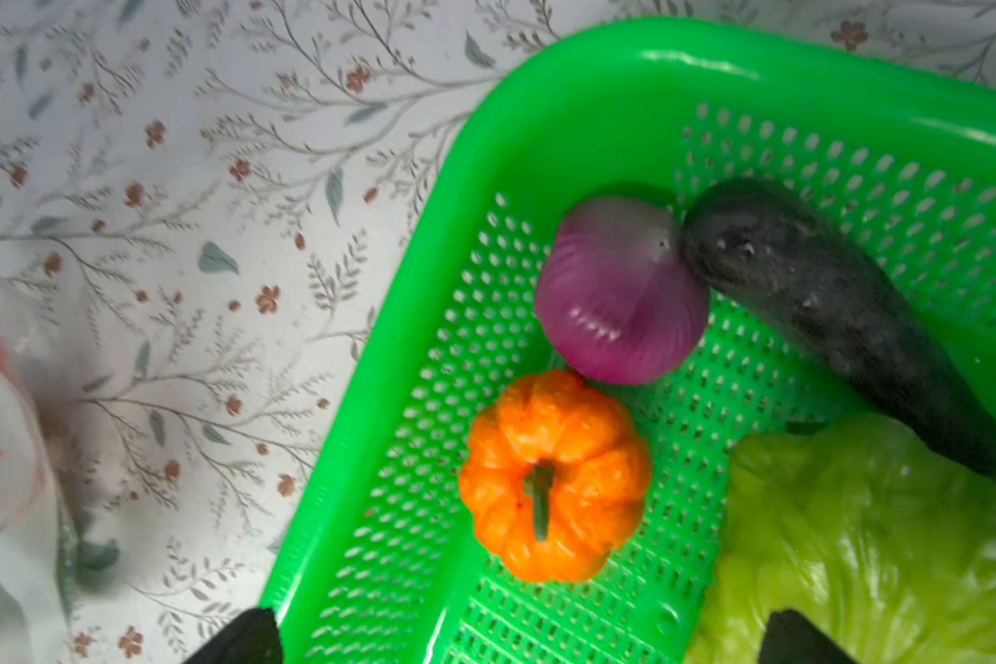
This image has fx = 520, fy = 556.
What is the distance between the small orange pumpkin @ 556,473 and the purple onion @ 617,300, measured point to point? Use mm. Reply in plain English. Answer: The 3D distance between the small orange pumpkin @ 556,473 and the purple onion @ 617,300 comes to 65 mm.
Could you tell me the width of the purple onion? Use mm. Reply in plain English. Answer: The purple onion is roughly 56 mm across.
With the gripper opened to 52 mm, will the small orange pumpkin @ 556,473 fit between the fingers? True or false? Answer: false
